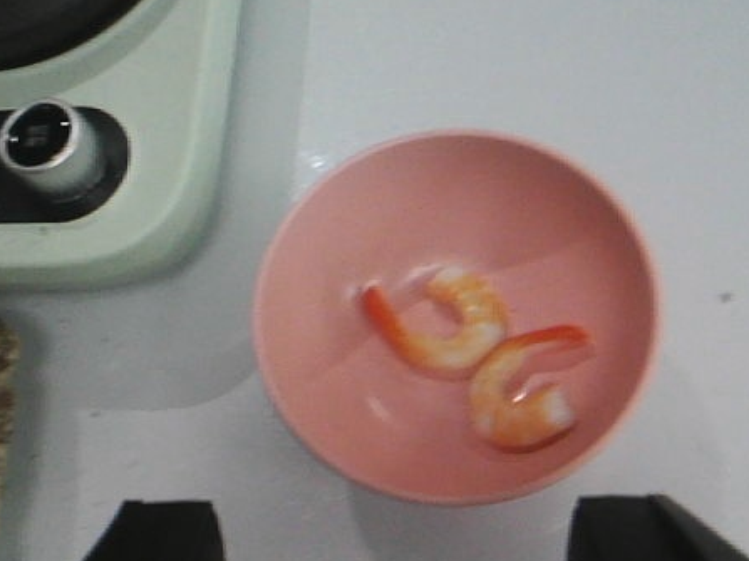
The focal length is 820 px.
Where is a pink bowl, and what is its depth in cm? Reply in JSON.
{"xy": [491, 205], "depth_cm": 30.8}
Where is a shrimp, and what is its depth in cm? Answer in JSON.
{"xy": [525, 422], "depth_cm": 29.0}
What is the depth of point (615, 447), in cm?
30.3
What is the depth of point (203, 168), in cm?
31.6
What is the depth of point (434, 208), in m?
0.313
